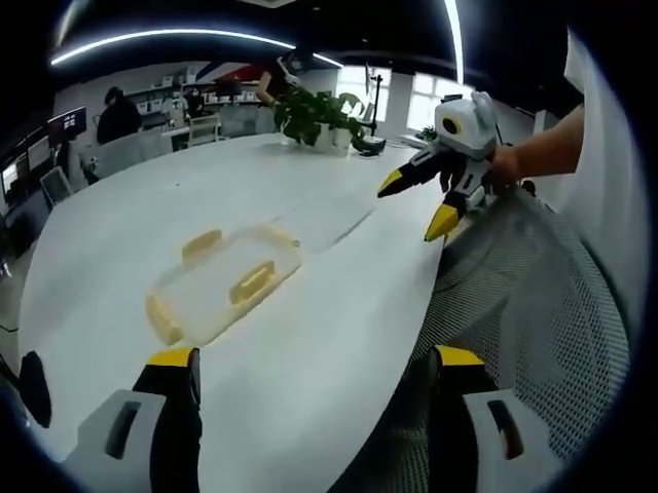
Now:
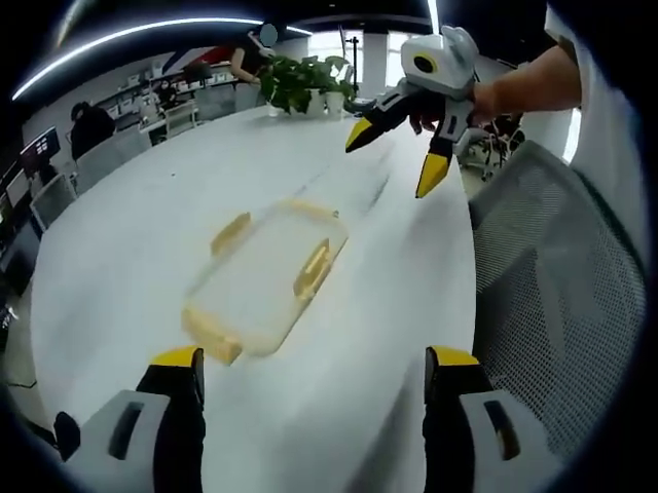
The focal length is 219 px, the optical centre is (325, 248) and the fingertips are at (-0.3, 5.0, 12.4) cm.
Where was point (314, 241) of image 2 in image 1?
[257, 261]
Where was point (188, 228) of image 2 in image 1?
[173, 234]
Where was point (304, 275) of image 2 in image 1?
[240, 288]
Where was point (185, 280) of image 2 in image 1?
[155, 275]
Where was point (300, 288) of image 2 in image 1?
[237, 298]
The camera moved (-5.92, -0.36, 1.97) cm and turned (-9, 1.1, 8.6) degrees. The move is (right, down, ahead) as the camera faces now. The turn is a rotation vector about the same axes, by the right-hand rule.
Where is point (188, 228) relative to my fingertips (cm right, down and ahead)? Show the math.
Same point in image 1: (173, 234)
Lens distortion: too large to triangulate
Depth by eye ≈ 25.7 cm
Right of the camera ≈ -18.8 cm
Down from the camera ≈ -2.8 cm
Offset = (right, down, depth) - fingertips = (-18.8, -2.8, 25.7) - (-0.3, 5.0, 12.4) = (-18.5, -7.8, 13.3) cm
Would closing now pinch that exact spot? no
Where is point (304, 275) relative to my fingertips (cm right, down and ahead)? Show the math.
Same point in image 1: (240, 288)
Lens distortion: too large to triangulate
Depth by eye ≈ 16.8 cm
Right of the camera = (x - centre x) × depth / focal length = (304 - 325) × 16.8 / 219 = -1.6 cm
Down from the camera = (y - centre y) × depth / focal length = (275 - 248) × 16.8 / 219 = 2.1 cm
Offset = (right, down, depth) - fingertips = (-1.6, 2.1, 16.8) - (-0.3, 5.0, 12.4) = (-1.3, -2.9, 4.4) cm
Would closing now pinch that exact spot? no
